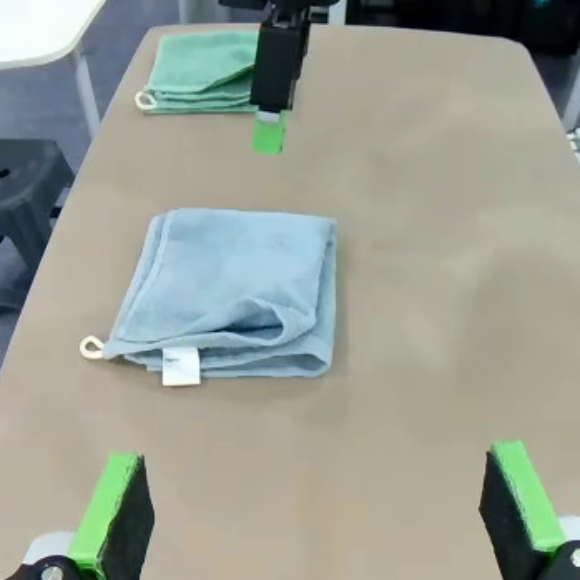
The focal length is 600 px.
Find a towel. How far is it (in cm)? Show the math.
Pixel: (235, 286)
Opposite edges: (130, 287), (334, 300)
Apparent span = √((334 - 130)² + (300 - 287)²) = 204 px
Physical span ≈ 19.0 cm
Distance from the camera = focal length × physical span / apparent span = 600 × 19.0 / 204 = 55.9 cm
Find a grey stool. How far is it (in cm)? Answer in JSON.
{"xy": [5, 195], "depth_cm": 128.5}
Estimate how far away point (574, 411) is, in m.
0.481
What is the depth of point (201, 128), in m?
0.705
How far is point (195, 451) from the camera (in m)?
0.454
